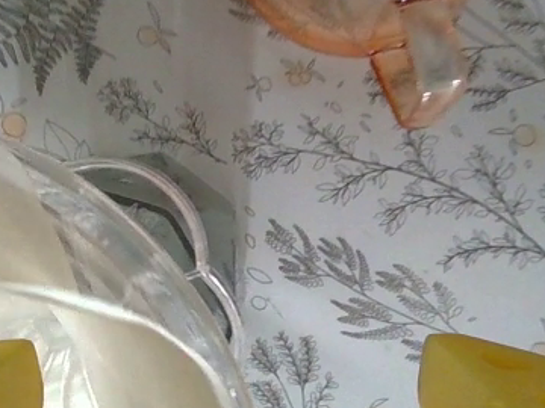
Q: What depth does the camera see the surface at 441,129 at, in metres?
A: 0.247
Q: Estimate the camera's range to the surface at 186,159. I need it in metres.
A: 0.242
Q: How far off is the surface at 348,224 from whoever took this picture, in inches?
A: 9.8
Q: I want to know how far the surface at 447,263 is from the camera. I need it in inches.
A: 10.0
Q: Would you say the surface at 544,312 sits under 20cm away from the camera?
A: No
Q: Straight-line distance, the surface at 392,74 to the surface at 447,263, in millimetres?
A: 86
